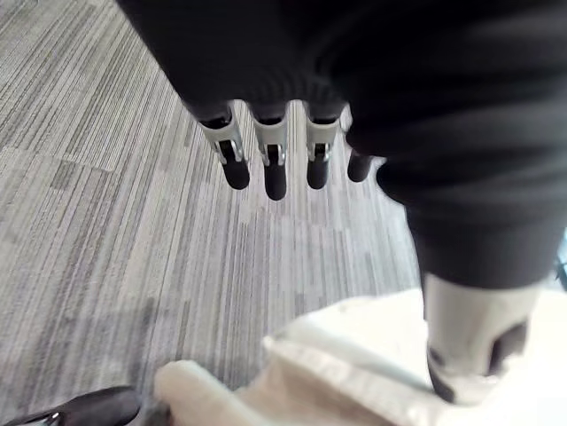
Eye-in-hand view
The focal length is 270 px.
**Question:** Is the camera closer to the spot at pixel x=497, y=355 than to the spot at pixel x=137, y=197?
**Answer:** yes

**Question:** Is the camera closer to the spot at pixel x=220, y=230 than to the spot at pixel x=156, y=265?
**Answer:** no

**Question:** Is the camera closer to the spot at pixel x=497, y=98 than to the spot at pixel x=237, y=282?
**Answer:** yes

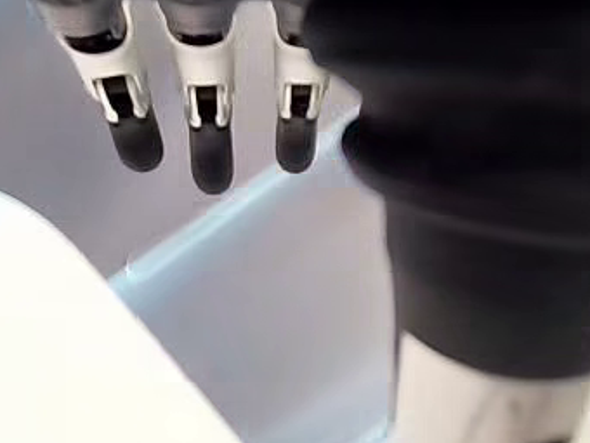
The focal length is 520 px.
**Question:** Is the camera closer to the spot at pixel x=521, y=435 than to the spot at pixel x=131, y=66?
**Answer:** yes

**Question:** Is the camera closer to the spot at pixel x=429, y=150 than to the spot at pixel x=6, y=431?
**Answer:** yes

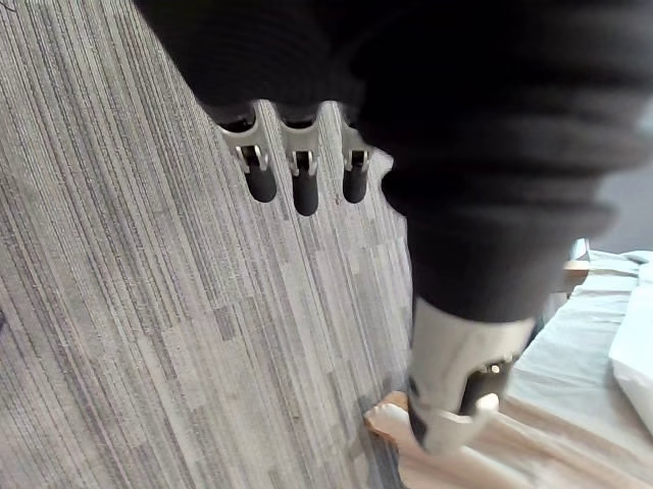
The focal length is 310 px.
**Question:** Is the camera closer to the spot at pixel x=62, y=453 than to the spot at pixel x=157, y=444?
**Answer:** yes

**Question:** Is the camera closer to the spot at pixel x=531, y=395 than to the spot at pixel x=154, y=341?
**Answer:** no

